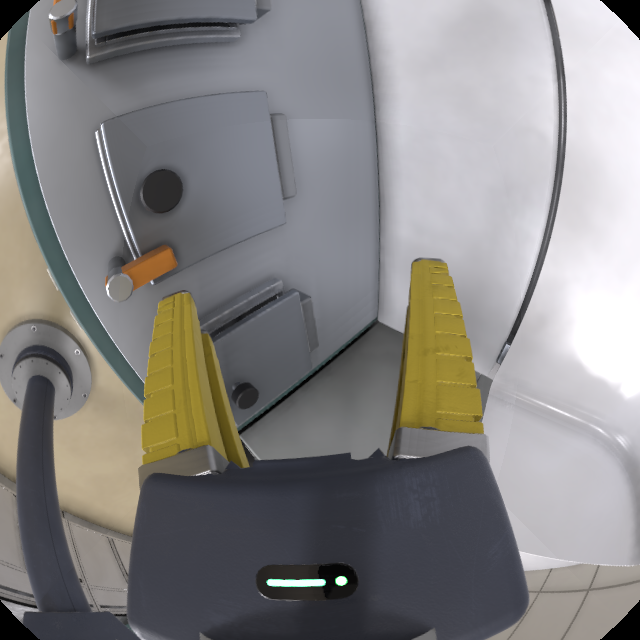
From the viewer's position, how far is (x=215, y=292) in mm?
233

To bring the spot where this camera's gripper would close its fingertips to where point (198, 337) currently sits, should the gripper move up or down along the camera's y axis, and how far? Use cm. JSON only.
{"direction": "down", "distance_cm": 1.8}

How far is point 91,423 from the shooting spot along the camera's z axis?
0.932 meters

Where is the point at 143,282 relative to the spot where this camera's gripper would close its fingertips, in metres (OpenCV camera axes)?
(-0.097, -0.013, -0.018)

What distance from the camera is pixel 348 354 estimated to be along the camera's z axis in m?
0.634

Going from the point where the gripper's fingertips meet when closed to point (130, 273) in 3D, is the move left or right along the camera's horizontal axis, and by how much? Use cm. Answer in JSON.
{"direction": "left", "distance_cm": 10.2}

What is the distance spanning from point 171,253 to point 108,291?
46 millimetres

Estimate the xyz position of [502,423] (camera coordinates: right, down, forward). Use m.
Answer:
(0.270, 0.153, 0.290)

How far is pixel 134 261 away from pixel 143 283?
17 millimetres

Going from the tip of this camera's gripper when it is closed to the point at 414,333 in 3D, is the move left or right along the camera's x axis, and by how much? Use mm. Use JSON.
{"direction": "right", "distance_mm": 43}

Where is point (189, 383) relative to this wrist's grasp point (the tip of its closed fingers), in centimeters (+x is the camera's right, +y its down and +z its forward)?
(-3.5, 3.1, -6.8)

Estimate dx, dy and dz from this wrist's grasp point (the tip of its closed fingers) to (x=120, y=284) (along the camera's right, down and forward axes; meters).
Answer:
(-0.106, -0.011, -0.030)

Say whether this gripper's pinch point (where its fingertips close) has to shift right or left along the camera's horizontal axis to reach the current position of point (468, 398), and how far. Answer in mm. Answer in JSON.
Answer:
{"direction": "right", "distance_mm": 51}

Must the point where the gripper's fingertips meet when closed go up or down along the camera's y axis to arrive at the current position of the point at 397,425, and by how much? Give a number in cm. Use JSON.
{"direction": "down", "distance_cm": 4.0}

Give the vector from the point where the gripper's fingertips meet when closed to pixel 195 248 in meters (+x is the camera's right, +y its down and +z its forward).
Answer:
(-0.079, -0.041, 0.017)

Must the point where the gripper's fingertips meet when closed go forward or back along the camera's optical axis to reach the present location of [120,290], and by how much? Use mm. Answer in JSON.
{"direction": "back", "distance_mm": 29}

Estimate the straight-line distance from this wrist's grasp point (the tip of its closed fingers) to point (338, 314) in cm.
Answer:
25.1

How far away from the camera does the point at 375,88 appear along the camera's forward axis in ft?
0.794

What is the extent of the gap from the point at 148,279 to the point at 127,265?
19mm

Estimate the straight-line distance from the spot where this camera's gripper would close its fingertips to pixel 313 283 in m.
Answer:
0.184
